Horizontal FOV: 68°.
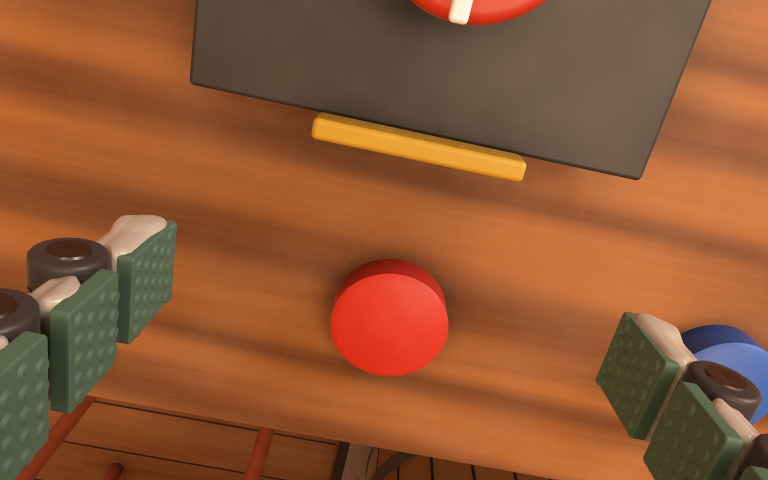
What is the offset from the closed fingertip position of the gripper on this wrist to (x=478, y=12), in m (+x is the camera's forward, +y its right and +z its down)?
(0.021, 0.025, -0.085)

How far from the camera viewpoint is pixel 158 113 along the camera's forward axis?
0.268 meters

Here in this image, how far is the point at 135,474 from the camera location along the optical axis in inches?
52.14

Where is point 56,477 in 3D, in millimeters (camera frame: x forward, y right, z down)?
(1332, -769, 558)

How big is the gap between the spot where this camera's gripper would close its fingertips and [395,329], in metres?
0.140

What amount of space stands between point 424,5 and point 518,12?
0.028 metres

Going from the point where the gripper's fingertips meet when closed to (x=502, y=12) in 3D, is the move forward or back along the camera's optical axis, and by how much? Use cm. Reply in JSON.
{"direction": "forward", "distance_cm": 2.1}

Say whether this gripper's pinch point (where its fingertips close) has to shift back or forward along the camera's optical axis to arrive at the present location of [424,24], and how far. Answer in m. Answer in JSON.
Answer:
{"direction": "forward", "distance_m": 0.056}

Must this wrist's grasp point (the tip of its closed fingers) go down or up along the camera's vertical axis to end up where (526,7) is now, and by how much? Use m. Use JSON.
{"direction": "up", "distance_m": 0.086}

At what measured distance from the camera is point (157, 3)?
9.84 inches

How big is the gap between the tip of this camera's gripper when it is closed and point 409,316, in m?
0.136

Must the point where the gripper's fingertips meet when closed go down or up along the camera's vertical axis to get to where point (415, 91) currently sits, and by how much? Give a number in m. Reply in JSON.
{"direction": "up", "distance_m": 0.073}

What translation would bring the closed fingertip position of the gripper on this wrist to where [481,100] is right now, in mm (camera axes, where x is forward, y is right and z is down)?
(65, 34, -69)

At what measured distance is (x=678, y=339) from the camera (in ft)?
0.454

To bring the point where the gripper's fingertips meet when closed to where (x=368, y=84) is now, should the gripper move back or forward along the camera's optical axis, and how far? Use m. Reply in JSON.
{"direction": "forward", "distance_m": 0.064}

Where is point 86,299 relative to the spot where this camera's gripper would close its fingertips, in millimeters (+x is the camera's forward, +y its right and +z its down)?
(-46, -57, -6)

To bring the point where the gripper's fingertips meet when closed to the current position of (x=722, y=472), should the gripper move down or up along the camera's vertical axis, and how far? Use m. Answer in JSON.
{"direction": "down", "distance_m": 0.027}

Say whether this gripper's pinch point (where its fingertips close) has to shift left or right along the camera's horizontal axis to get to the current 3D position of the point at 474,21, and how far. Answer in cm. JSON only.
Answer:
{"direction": "right", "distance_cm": 2.4}
